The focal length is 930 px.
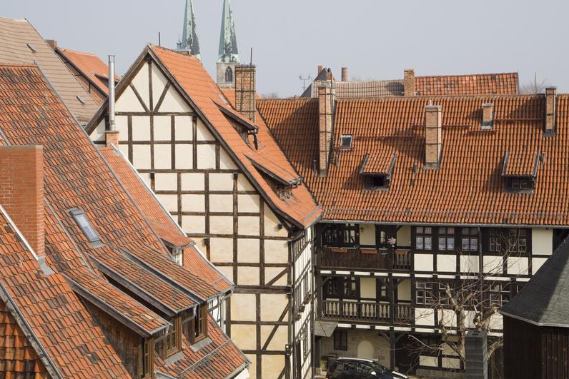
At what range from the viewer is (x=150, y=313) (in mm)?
15732

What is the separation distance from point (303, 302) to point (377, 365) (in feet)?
10.9

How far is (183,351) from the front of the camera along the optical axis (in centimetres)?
1750

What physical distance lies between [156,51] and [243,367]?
1089 cm

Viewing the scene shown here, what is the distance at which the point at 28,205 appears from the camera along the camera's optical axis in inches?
578

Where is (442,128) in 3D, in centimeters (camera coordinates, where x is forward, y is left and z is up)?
(3316, -568, 218)

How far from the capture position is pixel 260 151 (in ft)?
99.2

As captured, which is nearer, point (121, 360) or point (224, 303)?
point (121, 360)

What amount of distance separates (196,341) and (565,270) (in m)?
7.19

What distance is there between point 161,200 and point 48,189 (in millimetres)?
10598

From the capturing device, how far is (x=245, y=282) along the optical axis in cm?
2736

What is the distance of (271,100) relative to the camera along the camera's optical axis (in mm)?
35465

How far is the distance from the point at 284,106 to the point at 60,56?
1744cm

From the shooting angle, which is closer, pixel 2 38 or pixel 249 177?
pixel 249 177

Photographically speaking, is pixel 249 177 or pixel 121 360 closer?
pixel 121 360

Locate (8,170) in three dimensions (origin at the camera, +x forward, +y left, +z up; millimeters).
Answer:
(14634, 4356, 304)

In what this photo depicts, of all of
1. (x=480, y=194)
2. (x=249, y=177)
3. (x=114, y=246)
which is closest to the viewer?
(x=114, y=246)

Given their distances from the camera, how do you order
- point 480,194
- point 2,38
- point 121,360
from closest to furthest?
point 121,360, point 480,194, point 2,38

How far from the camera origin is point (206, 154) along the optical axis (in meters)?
26.9

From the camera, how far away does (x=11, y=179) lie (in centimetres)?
1465

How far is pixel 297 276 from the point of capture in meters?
28.3

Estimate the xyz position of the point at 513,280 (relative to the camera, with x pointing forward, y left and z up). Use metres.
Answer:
(30.52, -7.57, -3.02)

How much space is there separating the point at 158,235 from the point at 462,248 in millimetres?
13939
